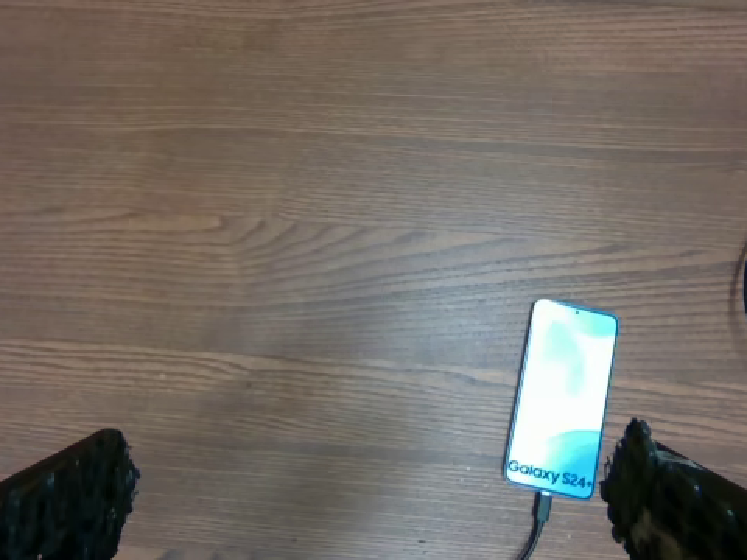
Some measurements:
length of the phone @ (559,411) (inches): 6.2
the phone @ (559,411) aperture needed (inches): 3.0
the phone @ (559,411) range from camera (inches): 16.9
